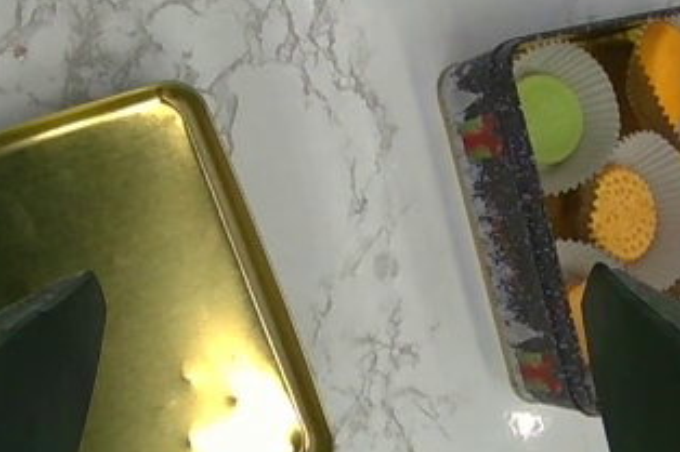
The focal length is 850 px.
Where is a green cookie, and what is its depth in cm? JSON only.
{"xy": [548, 104], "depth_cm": 41.4}
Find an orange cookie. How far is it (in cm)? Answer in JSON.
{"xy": [622, 219], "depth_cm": 42.7}
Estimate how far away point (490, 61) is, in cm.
37.1
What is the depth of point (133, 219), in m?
0.33
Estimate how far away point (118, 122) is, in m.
0.33
